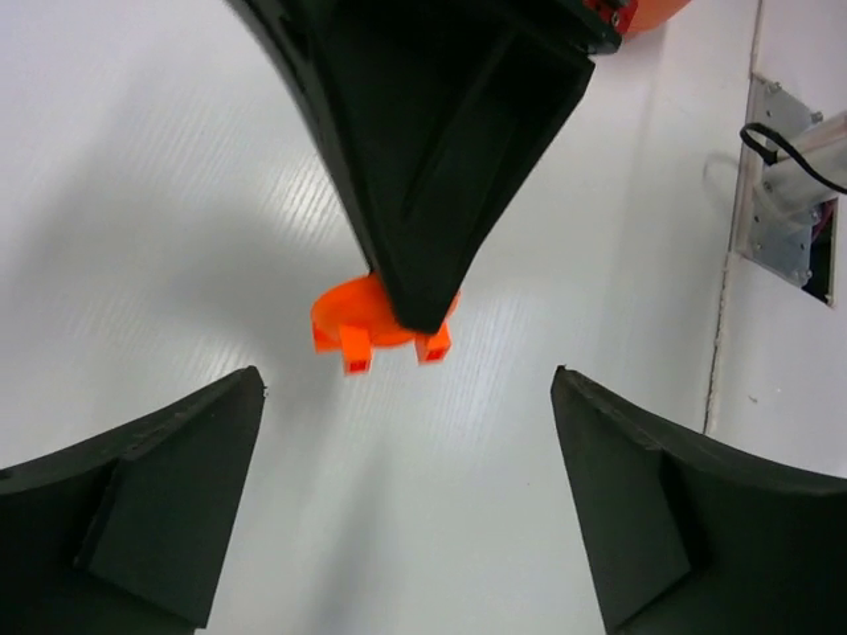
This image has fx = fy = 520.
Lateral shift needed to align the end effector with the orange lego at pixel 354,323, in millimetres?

left by 15 mm

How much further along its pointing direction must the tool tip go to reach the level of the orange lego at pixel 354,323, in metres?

around 0.015 m

